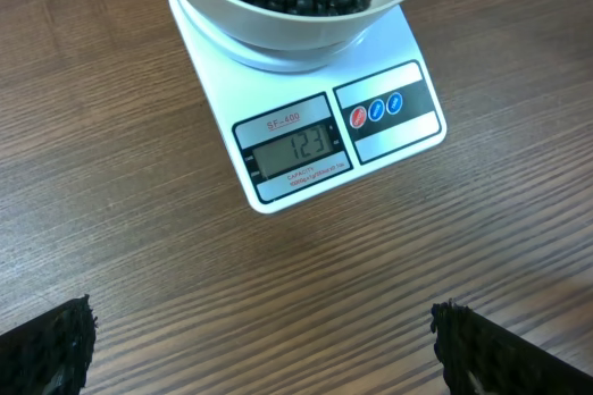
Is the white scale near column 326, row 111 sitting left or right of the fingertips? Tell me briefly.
The white scale near column 326, row 111? right.
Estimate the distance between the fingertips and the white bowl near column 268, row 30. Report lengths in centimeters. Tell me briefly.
Around 13.7 centimeters to the white bowl near column 268, row 30.
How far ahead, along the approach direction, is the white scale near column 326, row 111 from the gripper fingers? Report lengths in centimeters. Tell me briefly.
17.3 centimeters more.
